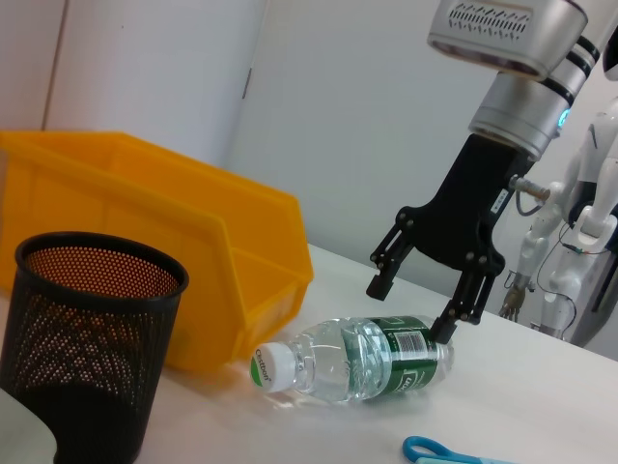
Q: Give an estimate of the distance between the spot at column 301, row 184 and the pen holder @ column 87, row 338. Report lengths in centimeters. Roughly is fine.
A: Roughly 62cm.
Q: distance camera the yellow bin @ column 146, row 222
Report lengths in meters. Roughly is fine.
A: Roughly 0.39m.
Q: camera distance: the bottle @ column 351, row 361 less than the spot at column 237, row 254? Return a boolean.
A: True
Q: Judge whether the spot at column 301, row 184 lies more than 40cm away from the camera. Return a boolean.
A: True
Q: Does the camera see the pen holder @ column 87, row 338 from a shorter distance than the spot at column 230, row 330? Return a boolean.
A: True
